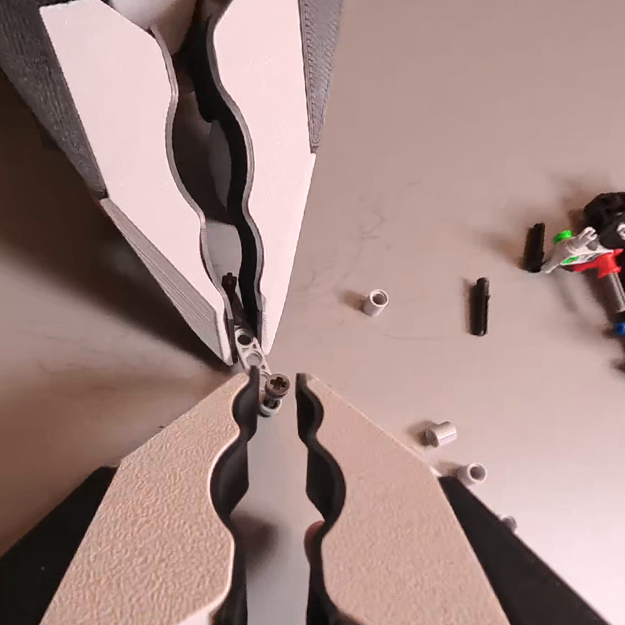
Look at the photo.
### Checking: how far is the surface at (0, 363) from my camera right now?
16.0 centimetres or so.

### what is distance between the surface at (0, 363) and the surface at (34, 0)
Looks like 10.0 centimetres.

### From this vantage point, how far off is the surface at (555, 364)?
That's 20.7 centimetres.

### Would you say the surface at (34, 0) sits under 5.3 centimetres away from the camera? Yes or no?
No

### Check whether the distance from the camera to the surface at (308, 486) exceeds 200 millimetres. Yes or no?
No

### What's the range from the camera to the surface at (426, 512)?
Approximately 8.2 centimetres.

